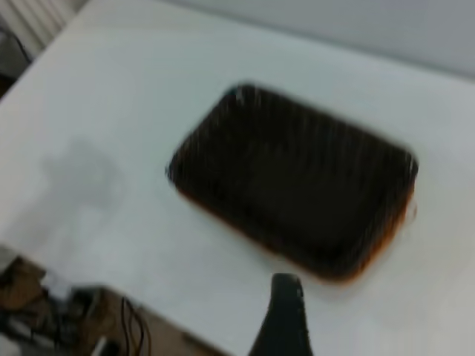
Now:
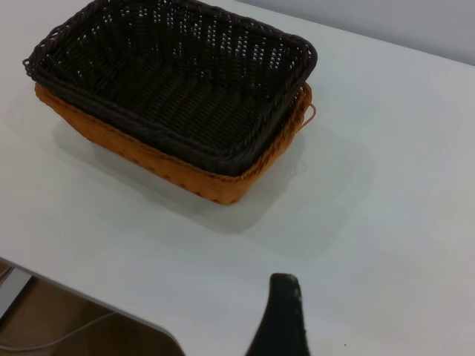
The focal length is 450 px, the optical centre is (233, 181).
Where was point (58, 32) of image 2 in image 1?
[190, 141]
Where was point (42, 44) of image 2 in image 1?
[178, 154]
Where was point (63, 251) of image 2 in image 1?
[203, 326]
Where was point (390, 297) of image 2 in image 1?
out of view
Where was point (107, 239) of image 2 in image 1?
[235, 317]
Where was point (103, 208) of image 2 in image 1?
[231, 288]
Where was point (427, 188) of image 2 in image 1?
out of view
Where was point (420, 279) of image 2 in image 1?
out of view
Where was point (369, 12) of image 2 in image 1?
out of view
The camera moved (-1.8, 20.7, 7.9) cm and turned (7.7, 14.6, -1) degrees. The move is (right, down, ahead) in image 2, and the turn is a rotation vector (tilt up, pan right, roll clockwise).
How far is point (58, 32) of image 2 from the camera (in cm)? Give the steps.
Same point in image 1: (190, 141)
Lens distortion: small
Corrected for the turn = (190, 141) rotated by (-7.7, -14.6, 1) degrees = (69, 200)
Parallax in y = 200 − 32 = 168 px
Pixels from centre = 200 − 181 = 19 px
Depth = (focal length × move down − pixels from centre × move ahead) / parallax = (450 × 20.7 − 19 × 7.9) / 168 = (9315 − 150.1) / 168 = 9164.9 / 168 = 54.6 cm
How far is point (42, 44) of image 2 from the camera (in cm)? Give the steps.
Same point in image 1: (178, 154)
Lens distortion: small
Corrected for the turn = (178, 154) rotated by (-7.7, -14.6, 1) degrees = (55, 213)
Parallax in y = 213 − 44 = 169 px
Pixels from centre = 213 − 181 = 32 px
Depth = (focal length × move down − pixels from centre × move ahead) / parallax = (450 × 20.7 − 32 × 7.9) / 169 = (9315 − 252.8) / 169 = 9062.2 / 169 = 53.6 cm
